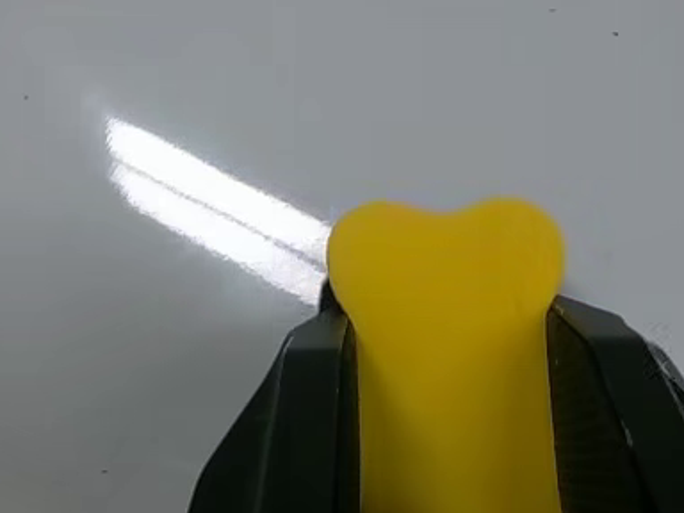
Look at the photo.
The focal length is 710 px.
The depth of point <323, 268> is 128 millimetres.
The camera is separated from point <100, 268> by 134 millimetres.
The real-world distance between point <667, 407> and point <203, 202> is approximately 92 millimetres.
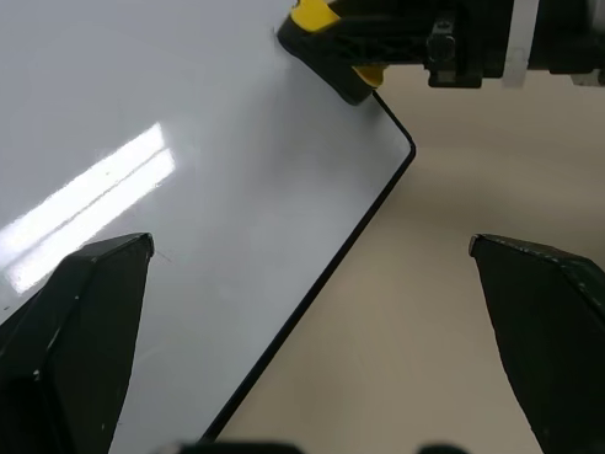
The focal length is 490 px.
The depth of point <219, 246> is 225 millimetres.
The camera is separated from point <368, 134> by 315 millimetres.
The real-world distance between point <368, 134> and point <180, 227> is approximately 152 millimetres.
